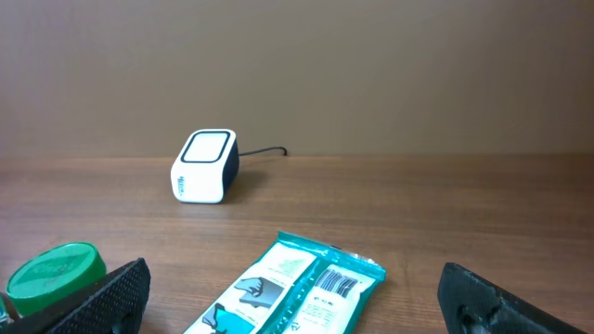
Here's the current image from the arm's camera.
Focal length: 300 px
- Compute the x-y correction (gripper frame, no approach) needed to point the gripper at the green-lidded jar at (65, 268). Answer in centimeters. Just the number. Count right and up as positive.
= (-19.5, -11.3)
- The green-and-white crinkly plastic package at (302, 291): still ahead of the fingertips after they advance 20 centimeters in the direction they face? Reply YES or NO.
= NO
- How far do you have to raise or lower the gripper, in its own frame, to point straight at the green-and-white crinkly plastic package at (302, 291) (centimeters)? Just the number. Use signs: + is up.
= -16.2
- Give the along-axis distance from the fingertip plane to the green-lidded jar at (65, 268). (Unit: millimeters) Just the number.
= 120
